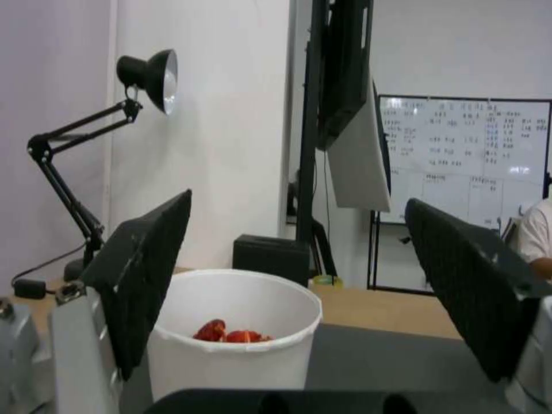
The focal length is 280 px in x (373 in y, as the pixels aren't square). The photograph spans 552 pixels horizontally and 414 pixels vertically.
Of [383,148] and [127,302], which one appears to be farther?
[383,148]

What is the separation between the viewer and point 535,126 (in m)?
2.657

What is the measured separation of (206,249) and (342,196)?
57.30 inches

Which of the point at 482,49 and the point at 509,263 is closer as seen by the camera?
the point at 509,263

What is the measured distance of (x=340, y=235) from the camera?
9.877 feet

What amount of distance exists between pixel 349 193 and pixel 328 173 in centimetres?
93.0

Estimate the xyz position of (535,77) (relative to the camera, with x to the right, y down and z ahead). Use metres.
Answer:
(2.514, -0.925, 2.683)

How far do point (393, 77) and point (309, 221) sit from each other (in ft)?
7.591

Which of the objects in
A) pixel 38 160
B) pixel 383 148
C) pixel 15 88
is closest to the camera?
pixel 38 160

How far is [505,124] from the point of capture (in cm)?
267.8

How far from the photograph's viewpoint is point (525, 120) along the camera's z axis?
2.662 meters

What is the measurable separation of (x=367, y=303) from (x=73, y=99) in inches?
38.56

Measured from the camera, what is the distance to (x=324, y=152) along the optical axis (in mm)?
2964

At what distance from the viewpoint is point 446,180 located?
109.00 inches

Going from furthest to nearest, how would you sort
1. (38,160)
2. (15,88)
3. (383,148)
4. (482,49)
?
(482,49), (383,148), (15,88), (38,160)

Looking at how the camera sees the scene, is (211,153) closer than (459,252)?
No

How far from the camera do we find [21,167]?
870 millimetres

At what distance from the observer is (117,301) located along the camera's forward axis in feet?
0.236

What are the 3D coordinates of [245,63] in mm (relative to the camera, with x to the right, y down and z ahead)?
(-91, -326, 853)

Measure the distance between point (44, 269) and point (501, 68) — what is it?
11.976 ft

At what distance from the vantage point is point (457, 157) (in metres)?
2.729

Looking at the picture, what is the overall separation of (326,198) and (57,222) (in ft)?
7.983

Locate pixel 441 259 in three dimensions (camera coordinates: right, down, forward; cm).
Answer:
(6.1, 1.5, 10.2)
